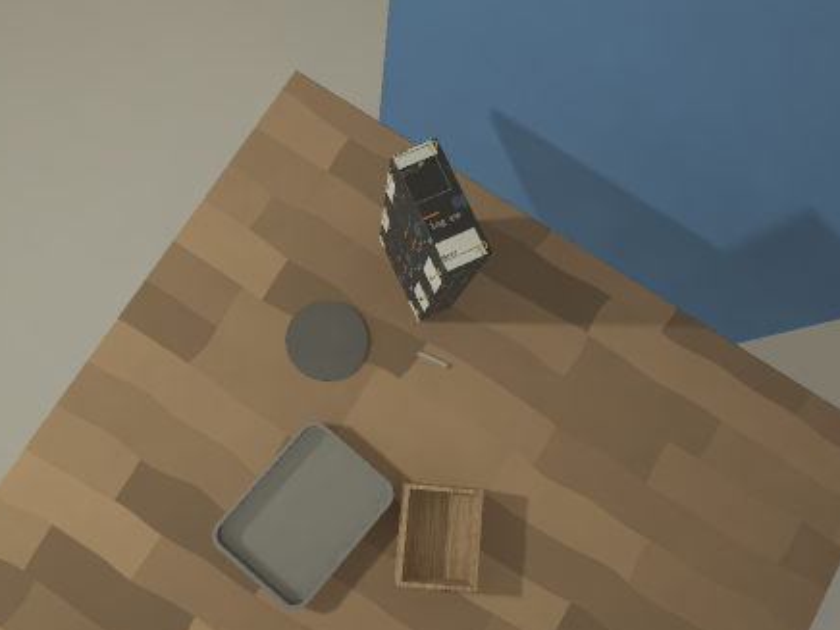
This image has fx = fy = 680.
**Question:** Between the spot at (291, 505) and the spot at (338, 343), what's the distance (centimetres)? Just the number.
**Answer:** 18.7

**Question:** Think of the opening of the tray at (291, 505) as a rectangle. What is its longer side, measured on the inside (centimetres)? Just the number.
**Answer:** 15.9

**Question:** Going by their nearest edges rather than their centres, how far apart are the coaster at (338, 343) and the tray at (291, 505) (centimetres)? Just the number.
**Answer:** 4.7

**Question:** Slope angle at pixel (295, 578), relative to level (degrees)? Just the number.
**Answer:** 0

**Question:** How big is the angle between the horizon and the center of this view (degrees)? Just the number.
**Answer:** 78

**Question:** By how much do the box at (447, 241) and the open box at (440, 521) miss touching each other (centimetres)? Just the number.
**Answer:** 18.3

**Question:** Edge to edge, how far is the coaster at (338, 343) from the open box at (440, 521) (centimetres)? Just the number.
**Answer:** 13.6

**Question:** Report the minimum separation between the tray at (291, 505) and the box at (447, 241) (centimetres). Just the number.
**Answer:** 16.0

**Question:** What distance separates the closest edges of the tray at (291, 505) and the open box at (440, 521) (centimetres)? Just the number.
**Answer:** 1.1

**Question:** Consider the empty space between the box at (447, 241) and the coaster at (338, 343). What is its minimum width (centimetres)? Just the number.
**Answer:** 5.9

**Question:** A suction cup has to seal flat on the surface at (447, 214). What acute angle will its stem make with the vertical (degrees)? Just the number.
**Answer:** 0

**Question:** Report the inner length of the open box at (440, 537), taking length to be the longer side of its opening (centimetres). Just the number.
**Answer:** 9.6

